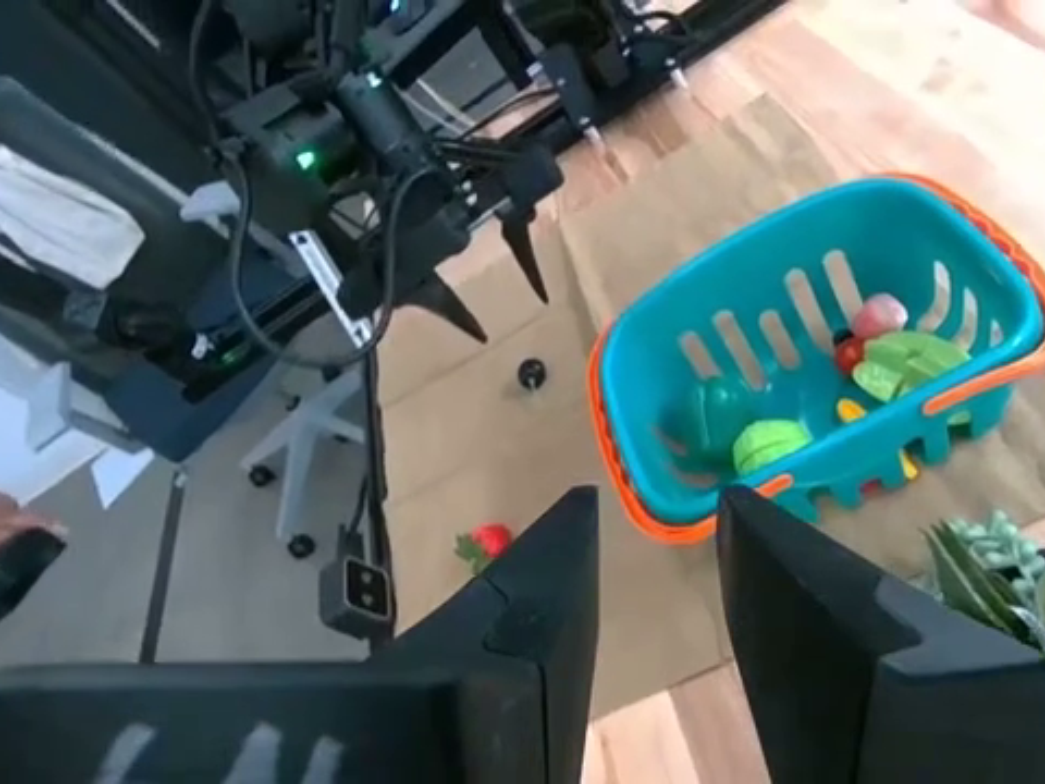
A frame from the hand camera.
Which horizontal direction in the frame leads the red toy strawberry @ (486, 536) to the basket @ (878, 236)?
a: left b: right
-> b
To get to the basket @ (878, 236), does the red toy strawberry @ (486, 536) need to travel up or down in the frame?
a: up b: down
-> a
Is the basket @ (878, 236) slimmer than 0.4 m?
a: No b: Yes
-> b
